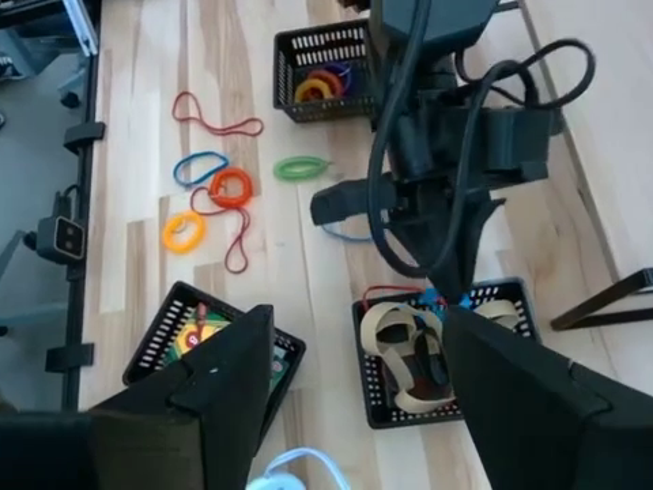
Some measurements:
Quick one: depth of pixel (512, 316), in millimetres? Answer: Approx. 395 mm
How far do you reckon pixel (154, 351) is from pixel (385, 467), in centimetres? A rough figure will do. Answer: Approx. 25 cm
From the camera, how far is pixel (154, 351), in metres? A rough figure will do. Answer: Approx. 0.44 m
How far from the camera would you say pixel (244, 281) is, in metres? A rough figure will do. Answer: Approx. 0.49 m
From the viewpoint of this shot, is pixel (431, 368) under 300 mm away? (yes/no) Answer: No
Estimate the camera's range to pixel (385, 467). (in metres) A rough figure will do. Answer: Approx. 0.41 m
